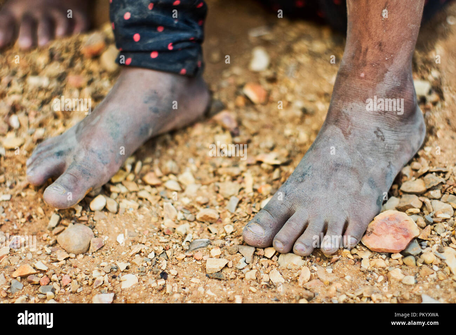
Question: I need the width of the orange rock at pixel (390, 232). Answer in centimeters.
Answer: 2.9 centimetres.

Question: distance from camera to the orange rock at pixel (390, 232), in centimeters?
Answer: 36.8 centimetres.

